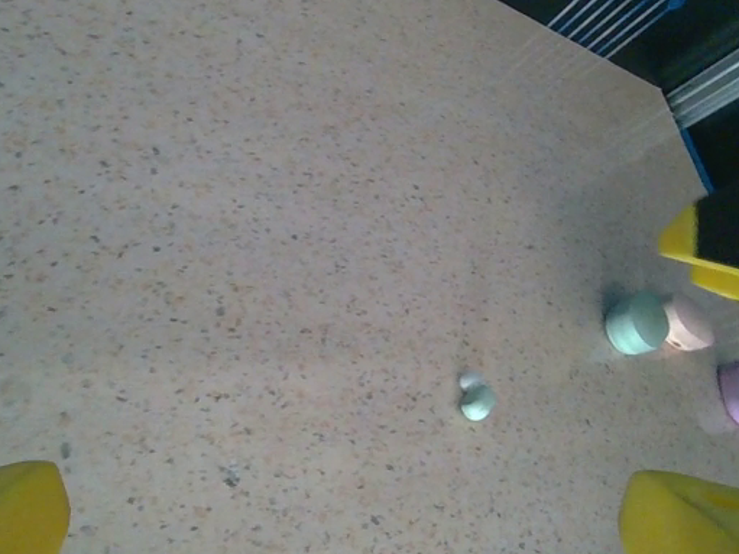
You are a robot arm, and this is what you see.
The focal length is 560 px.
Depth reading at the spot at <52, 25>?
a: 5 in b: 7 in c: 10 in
c
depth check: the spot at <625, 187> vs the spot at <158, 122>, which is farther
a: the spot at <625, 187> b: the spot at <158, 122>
a
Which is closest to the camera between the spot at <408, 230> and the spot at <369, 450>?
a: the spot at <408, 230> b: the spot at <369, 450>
b
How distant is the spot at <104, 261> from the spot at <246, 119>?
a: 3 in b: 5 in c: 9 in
b
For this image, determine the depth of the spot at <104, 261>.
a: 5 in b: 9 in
b
